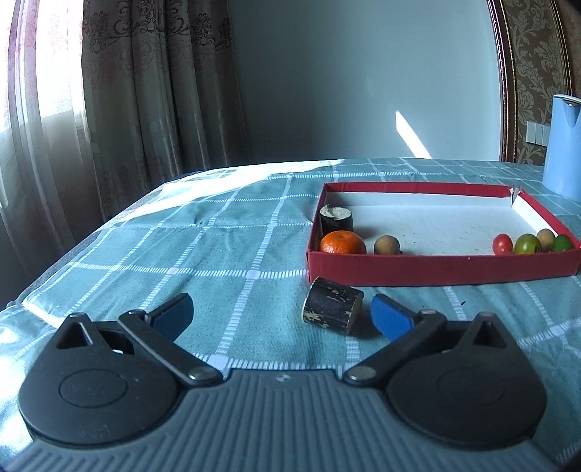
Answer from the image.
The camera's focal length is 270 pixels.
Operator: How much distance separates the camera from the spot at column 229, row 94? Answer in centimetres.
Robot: Depth: 120.8 cm.
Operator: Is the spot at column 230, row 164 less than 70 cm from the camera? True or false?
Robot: False.
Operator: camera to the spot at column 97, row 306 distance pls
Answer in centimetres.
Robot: 21.6 cm from the camera.
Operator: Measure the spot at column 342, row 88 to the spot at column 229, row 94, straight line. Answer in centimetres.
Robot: Roughly 55.2 cm.
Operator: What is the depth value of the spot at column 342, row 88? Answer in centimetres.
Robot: Its depth is about 105.9 cm.
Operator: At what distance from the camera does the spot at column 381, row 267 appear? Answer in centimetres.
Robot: Its depth is about 20.2 cm.
